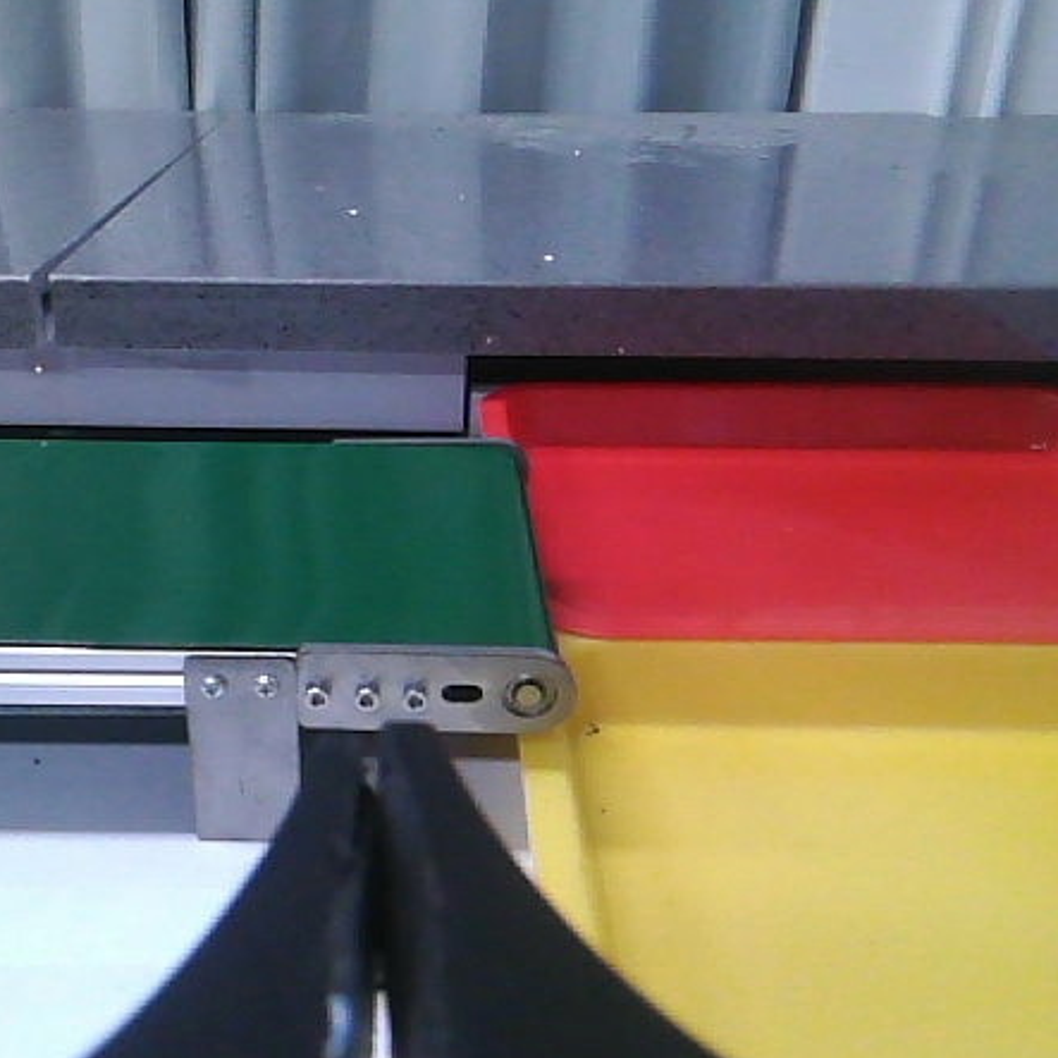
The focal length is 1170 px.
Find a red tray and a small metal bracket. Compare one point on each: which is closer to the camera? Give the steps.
Red tray: pixel (698, 509), depth ≈ 56.6 cm
Small metal bracket: pixel (242, 696), depth ≈ 34.6 cm
Depths: 34.6 < 56.6
Closer: small metal bracket
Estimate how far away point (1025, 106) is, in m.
1.14
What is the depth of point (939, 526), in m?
0.55
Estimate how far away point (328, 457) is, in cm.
46.6
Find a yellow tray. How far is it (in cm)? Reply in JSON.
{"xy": [853, 856], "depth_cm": 35.8}
